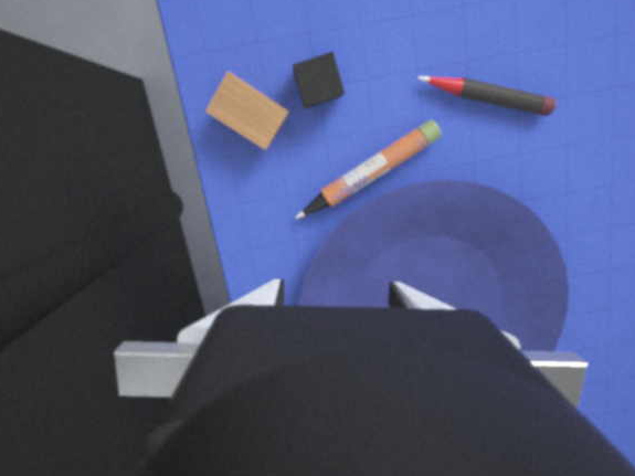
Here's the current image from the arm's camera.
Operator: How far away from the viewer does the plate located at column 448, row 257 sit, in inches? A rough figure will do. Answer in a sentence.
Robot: As far as I can tell, the plate located at column 448, row 257 is 15in from the camera.
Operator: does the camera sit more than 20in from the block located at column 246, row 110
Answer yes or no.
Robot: no
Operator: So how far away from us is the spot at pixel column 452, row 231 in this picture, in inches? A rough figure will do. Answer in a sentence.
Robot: The spot at pixel column 452, row 231 has a depth from the camera of 15in.
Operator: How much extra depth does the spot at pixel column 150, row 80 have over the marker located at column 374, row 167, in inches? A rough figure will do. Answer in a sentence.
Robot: In this image, the spot at pixel column 150, row 80 is behind the marker located at column 374, row 167 by roughly 23in.
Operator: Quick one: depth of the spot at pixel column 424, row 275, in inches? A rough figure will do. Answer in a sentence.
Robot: The spot at pixel column 424, row 275 sits 15in from the camera.
